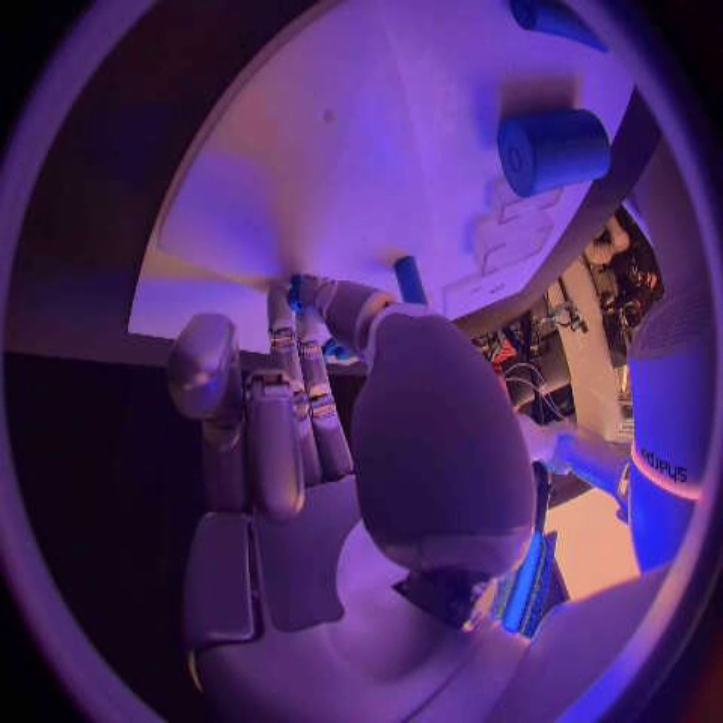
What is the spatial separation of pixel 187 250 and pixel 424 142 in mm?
119

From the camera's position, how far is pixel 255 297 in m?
0.13

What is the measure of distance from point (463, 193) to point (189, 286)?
0.17 metres

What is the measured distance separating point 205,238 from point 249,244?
2.3 centimetres

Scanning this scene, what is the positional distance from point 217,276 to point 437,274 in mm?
183

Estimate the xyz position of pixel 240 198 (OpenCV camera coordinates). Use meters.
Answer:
(-0.049, -0.055, 0.066)

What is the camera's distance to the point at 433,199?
0.10 meters

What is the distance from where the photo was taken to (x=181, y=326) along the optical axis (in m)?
0.12

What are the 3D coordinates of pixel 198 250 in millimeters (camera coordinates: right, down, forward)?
(-79, -45, 78)

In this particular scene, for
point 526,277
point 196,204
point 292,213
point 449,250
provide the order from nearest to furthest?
point 196,204 → point 292,213 → point 449,250 → point 526,277

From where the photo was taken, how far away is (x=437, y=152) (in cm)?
7.2

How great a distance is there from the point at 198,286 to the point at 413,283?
0.14 m

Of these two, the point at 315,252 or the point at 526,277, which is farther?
the point at 526,277

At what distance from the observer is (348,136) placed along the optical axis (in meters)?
0.06

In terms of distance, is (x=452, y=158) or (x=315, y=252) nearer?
(x=452, y=158)

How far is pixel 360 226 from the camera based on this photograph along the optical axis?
10.3 cm

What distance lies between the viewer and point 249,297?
0.418ft

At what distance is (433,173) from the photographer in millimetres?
82

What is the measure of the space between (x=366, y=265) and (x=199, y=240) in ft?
0.34

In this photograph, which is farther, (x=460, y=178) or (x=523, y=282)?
(x=523, y=282)

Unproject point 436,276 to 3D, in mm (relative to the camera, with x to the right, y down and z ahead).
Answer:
(79, -67, 184)

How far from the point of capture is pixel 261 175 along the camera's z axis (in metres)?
0.06

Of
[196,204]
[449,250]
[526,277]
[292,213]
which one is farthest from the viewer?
[526,277]
